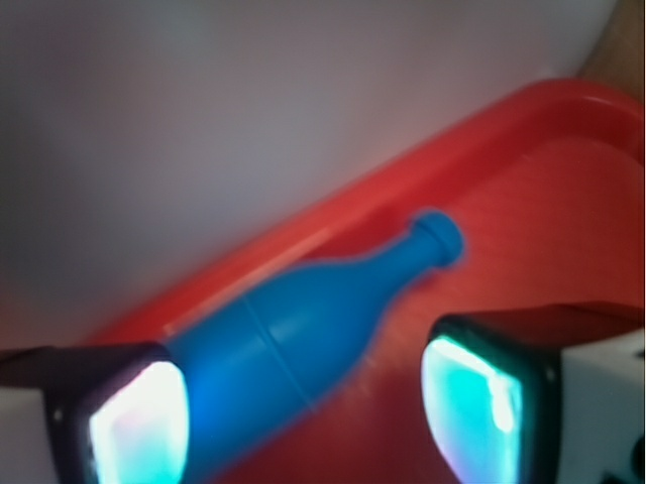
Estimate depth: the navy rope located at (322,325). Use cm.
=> No navy rope in view, so I can't say.
Locate a blue bottle with one point.
=> (302,334)
